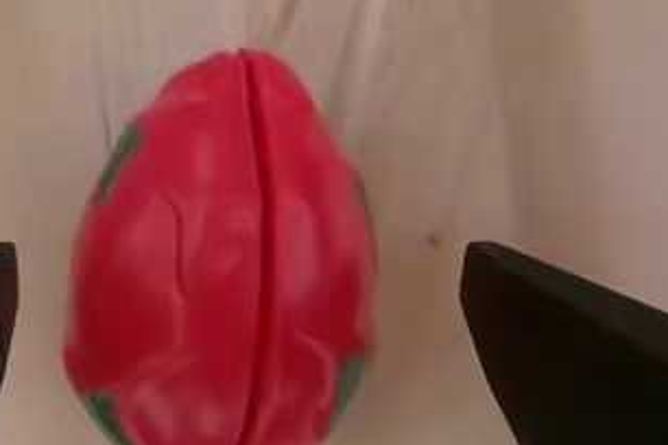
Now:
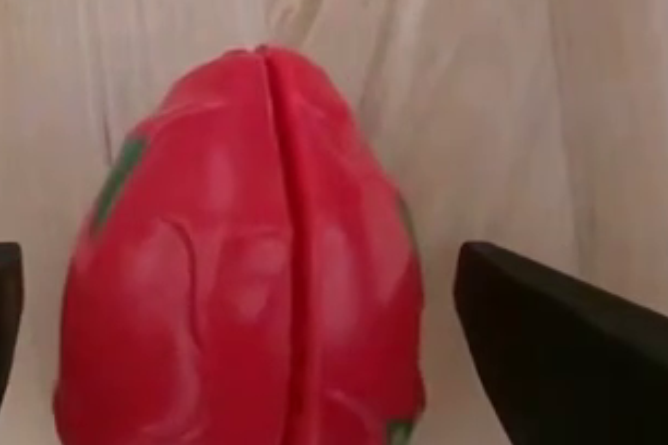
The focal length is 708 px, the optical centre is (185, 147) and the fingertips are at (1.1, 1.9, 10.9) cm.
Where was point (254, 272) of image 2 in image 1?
[230, 235]
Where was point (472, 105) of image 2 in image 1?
[426, 100]
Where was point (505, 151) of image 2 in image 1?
[455, 140]
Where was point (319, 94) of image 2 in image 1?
[288, 89]
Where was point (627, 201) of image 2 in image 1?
[561, 184]
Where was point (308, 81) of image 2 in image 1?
[279, 79]
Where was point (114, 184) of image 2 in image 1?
[114, 164]
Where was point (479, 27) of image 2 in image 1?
[432, 32]
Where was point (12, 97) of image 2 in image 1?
[24, 92]
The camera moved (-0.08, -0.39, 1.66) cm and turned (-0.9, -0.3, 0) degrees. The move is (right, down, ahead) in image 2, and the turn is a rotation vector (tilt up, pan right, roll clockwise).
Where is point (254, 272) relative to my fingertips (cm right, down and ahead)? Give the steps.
Same point in image 1: (230, 235)
Lens distortion: small
Without the rotation = (230, 235) rotated by (0.9, 0.3, 0) degrees = (234, 224)
Disparity in y = 224 - 272 = -48 px
Pixels from centre = 224 - 147 = 77 px
Depth = (focal length * move down - pixels from centre * move ahead) / disparity = (708 * (-0.39) - 77 * 1.66) / (-48) = (-276.12 - 127.82) / (-48) = -403.94 / (-48) = 8.4 cm
Right of the camera = (x - centre x) * depth / focal length = (254 - 185) * 8.4 / 708 = 0.8 cm
Down from the camera = (y - centre y) * depth / focal length = (272 - 147) * 8.4 / 708 = 1.5 cm
Offset = (right, down, depth) - fingertips = (0.8, 1.5, 8.4) - (1.1, 1.9, 10.9) = (-0.3, -0.4, -2.5) cm
If I closed now, would that point be between the fingertips? maybe
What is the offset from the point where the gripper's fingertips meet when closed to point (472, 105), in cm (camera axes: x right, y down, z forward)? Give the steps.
Same point in image 1: (426, 100)
Lens distortion: small
Without the rotation = (426, 100) rotated by (0.9, 0.3, 0) degrees = (430, 89)
Disparity in x = 430 - 472 = -42 px
Pixels from centre = 430 - 185 = 245 px
Depth = (focal length * move right - pixels from centre * move ahead) / disparity = (708 * (-0.08) - 245 * 1.66) / (-42) = (-56.64 - 406.7) / (-42) = -463.34 / (-42) = 11.0 cm
Right of the camera = (x - centre x) * depth / focal length = (472 - 185) * 11.0 / 708 = 4.5 cm
Down from the camera = (y - centre y) * depth / focal length = (105 - 147) * 11.0 / 708 = -0.7 cm
Offset = (right, down, depth) - fingertips = (4.5, -0.7, 11.0) - (1.1, 1.9, 10.9) = (3.4, -2.6, 0.1) cm
If I closed now, would that point be between the fingertips? no
